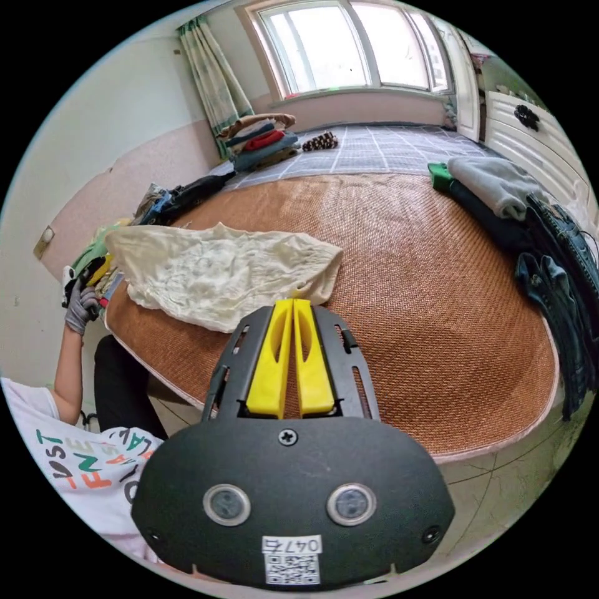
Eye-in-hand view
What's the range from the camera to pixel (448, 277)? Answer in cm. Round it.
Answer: 29 cm
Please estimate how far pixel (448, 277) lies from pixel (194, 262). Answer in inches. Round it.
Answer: 27 in
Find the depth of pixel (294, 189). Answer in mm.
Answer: 643 mm
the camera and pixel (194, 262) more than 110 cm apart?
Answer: no
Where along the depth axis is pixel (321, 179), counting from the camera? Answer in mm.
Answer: 658 mm
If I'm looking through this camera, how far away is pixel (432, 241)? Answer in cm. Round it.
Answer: 35 cm
